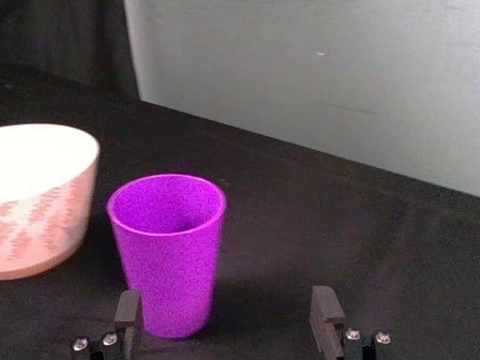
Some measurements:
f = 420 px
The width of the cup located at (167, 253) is 59 mm.
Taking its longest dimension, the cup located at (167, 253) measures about 95 mm.
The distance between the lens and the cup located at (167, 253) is 217 mm.
